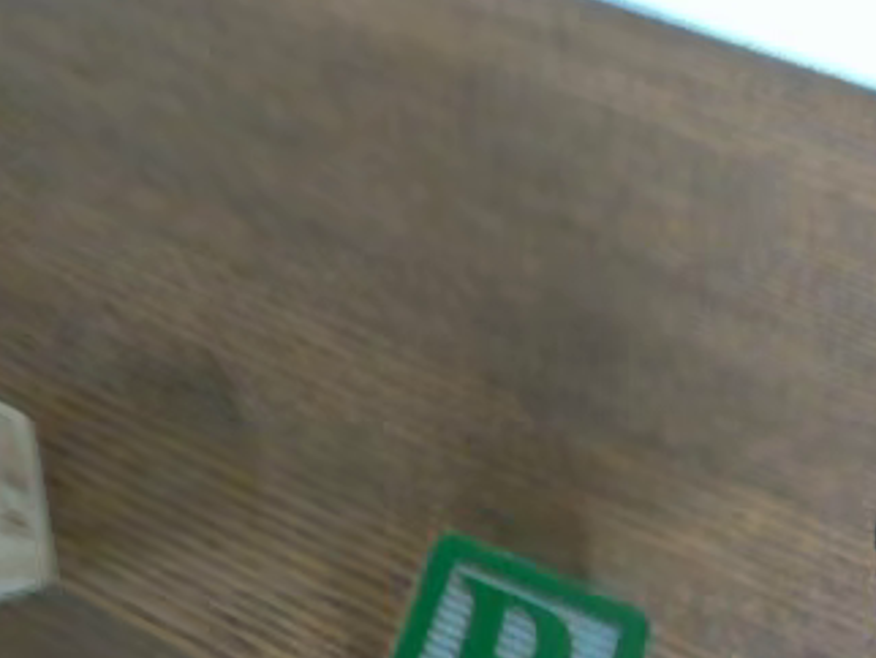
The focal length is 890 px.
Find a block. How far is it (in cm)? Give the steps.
Position in the image: (512, 637)
Endpoints: (409, 619), (643, 619)
Span in pixels = 643 - 409 = 234 px
True span ~ 3.1 cm
Distance = focal length * true span / span in pixels = 890 * 3.1 / 234 = 11.8 cm
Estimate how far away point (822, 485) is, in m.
0.15
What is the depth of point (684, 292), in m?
0.16
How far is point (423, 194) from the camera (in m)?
0.17
